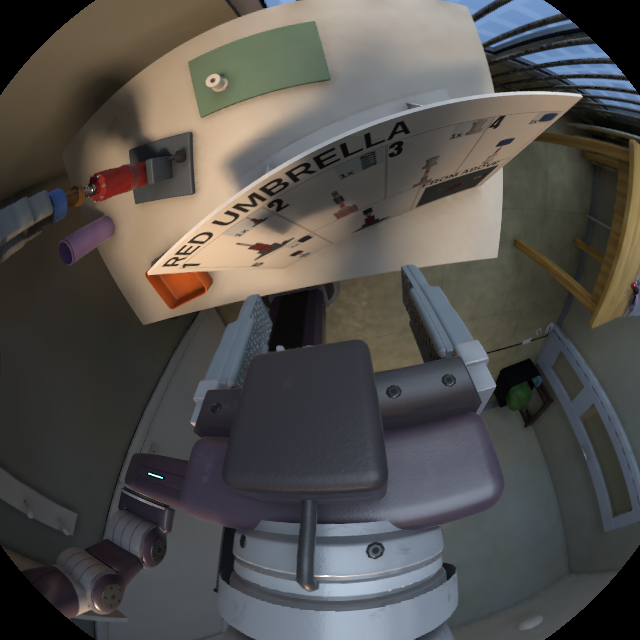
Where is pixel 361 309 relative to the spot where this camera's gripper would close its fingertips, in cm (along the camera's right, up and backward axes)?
(24.6, 4.8, -126.8)

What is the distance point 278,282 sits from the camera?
47.1 centimetres

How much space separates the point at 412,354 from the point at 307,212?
1673 mm

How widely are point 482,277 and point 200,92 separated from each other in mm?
1603

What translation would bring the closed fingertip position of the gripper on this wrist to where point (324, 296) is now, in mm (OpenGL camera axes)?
(12, 90, -898)

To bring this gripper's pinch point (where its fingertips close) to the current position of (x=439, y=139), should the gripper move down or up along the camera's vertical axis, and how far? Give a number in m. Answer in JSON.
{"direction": "up", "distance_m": 0.125}

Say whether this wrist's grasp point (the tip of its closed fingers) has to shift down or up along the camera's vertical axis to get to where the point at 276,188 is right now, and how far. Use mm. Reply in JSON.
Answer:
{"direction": "up", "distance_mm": 72}

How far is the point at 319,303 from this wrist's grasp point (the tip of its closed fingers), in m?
0.799

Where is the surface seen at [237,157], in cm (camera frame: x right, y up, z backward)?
(-13.9, 27.3, -31.4)

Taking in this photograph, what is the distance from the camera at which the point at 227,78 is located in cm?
21.2

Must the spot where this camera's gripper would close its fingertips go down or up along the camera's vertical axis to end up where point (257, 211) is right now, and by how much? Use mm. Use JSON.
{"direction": "up", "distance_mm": 66}

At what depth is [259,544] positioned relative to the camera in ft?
0.113

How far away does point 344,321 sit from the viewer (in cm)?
148.7

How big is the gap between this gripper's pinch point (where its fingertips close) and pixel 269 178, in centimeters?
8.7

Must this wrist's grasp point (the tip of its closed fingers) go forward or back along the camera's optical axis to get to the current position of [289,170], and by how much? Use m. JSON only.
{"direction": "back", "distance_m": 0.034}

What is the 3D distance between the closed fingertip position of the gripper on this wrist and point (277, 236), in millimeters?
125

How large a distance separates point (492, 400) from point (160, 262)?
322.7 centimetres

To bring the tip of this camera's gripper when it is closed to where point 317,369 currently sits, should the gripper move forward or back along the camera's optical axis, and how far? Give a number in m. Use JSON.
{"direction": "back", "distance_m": 0.106}

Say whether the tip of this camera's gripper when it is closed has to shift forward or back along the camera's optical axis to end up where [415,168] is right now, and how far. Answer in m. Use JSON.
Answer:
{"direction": "forward", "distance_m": 0.023}

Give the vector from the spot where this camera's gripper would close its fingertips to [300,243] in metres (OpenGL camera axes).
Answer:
(-0.035, 0.089, -0.155)
